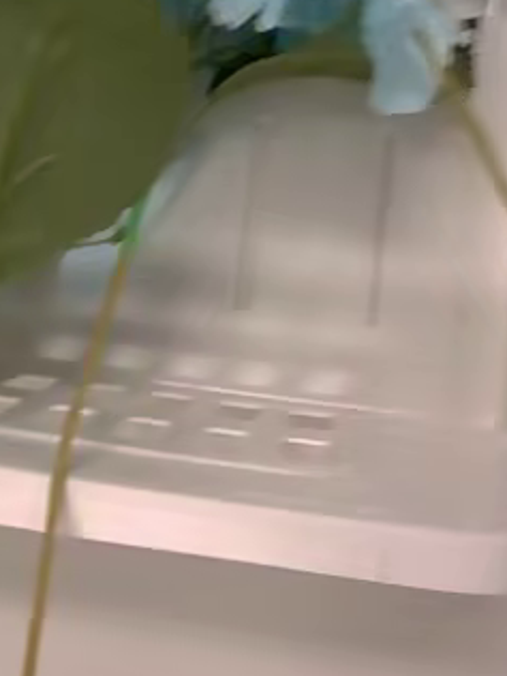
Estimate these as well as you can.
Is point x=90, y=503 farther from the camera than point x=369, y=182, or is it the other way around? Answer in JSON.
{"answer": "point x=369, y=182"}
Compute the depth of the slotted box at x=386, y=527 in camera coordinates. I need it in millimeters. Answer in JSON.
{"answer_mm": 210}
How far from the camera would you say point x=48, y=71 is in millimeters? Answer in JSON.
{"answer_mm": 193}
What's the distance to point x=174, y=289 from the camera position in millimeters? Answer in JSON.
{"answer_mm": 321}
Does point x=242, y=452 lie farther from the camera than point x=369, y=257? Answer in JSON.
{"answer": false}
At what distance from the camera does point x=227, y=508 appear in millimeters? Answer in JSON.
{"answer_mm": 211}
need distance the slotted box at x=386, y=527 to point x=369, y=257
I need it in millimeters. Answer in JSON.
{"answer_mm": 129}
